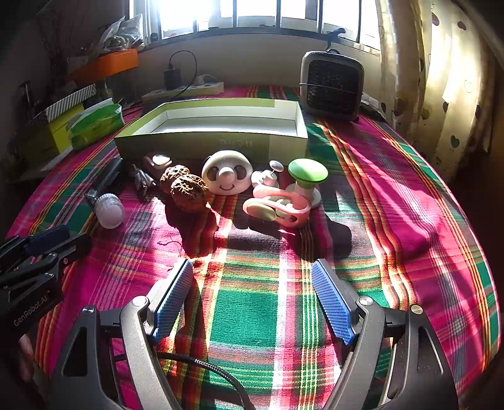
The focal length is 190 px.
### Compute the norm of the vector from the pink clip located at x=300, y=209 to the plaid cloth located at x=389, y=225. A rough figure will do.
0.09 m

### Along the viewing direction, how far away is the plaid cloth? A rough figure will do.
0.15 m

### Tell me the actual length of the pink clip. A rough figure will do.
0.04 m

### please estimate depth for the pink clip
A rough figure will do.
0.14 m

